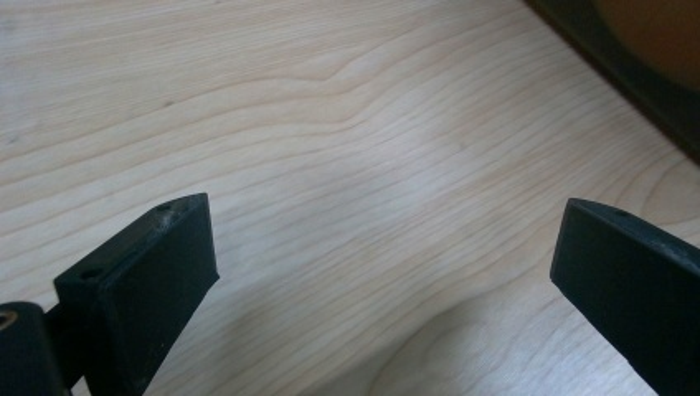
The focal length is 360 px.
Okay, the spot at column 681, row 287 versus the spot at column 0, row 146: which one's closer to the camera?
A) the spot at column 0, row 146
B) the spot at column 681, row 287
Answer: B
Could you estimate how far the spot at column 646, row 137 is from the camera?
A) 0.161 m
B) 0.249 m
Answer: A
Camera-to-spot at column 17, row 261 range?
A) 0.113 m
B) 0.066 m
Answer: A
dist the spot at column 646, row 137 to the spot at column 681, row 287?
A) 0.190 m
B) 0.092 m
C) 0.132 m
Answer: C
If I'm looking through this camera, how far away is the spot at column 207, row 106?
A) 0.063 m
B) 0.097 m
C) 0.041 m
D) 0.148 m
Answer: D
